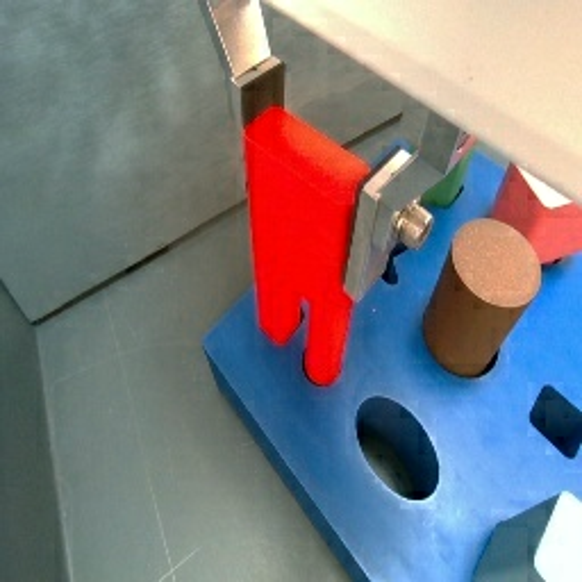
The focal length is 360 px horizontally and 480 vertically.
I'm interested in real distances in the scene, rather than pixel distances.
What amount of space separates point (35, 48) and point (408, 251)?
0.287m

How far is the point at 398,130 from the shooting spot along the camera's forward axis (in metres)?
0.366

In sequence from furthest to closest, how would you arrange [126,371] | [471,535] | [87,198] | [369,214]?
[87,198] → [126,371] → [471,535] → [369,214]

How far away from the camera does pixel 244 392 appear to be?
19.8cm

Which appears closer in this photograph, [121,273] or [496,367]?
[496,367]

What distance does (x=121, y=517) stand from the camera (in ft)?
0.709

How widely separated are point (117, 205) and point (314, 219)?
22.2cm

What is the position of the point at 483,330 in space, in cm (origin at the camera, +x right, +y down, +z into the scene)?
(9.4, 1.3, 16.6)

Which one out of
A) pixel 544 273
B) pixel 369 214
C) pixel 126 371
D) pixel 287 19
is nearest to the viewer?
pixel 369 214

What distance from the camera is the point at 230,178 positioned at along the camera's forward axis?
0.316 metres

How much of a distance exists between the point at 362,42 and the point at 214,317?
0.727ft

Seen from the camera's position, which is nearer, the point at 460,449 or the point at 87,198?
the point at 460,449

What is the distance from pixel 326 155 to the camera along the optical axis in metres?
0.125

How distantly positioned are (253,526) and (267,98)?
0.580 feet

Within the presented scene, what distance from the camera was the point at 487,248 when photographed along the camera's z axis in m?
0.168

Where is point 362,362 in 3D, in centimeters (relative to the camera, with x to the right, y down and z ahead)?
(4.4, 2.9, 20.0)

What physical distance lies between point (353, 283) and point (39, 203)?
0.259m

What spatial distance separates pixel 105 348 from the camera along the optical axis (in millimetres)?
268

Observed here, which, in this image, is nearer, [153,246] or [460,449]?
[460,449]

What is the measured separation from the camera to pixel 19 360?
24.8cm

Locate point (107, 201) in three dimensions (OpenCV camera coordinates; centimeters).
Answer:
(-14.2, -5.6, 28.5)

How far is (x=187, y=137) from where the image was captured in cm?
30.0

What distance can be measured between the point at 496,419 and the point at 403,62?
6.53 inches
